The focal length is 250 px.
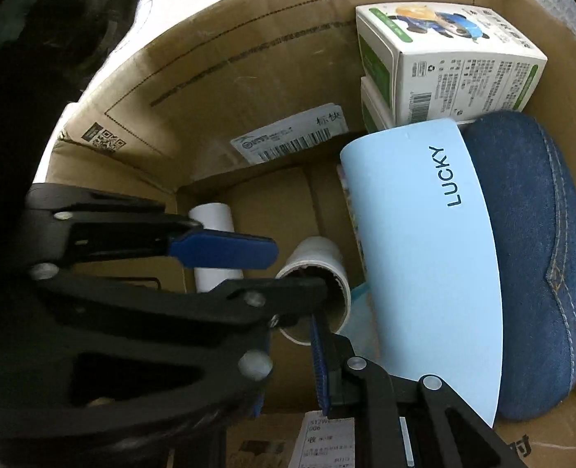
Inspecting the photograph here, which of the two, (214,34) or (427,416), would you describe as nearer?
(427,416)

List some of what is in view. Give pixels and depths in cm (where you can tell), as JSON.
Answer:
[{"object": "light-blue case", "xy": [422, 238]}, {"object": "cardboard box", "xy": [245, 54], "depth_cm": 12.9}]

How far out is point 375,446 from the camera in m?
0.040

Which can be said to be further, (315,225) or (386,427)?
(315,225)

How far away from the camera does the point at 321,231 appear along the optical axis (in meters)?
0.268

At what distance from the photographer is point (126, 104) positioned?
0.139 metres

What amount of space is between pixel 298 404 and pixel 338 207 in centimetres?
23.3

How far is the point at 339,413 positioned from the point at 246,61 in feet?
0.613

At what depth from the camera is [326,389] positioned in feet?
0.221

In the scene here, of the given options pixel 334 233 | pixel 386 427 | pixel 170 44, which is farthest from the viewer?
pixel 334 233

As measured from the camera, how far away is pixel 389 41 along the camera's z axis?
8.4 centimetres

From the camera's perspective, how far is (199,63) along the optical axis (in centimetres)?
12.7

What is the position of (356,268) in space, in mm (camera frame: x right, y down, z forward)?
(69, 35, 247)

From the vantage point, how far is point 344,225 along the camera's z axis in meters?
0.258

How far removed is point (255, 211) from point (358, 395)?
259mm

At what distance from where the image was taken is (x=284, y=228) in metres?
0.287

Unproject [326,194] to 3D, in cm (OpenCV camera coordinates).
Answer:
(4.2, -4.2, 27.1)

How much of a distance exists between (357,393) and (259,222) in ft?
0.823
